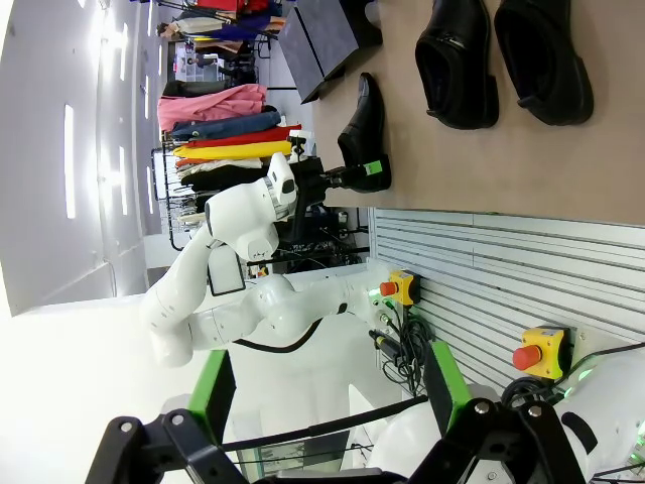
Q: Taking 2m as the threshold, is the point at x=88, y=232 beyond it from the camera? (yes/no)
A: Yes
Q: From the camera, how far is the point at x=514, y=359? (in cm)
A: Approx. 52.2cm
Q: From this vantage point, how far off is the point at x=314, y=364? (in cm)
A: Approx. 153.1cm
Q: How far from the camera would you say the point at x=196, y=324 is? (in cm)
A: Approx. 94.7cm
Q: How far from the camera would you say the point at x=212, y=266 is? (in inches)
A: Approx. 51.3in
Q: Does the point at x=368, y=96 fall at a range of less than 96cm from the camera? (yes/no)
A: Yes
